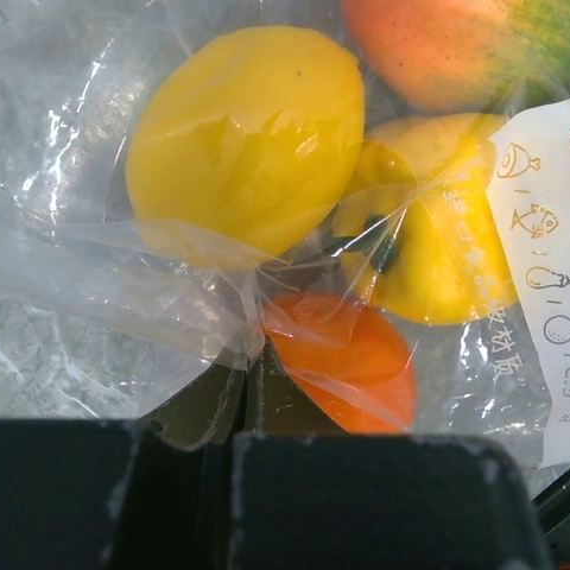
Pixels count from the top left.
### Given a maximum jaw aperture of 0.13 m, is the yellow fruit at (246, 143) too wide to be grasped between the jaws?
no

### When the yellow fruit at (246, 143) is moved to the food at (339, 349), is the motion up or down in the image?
down

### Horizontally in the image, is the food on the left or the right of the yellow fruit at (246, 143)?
right

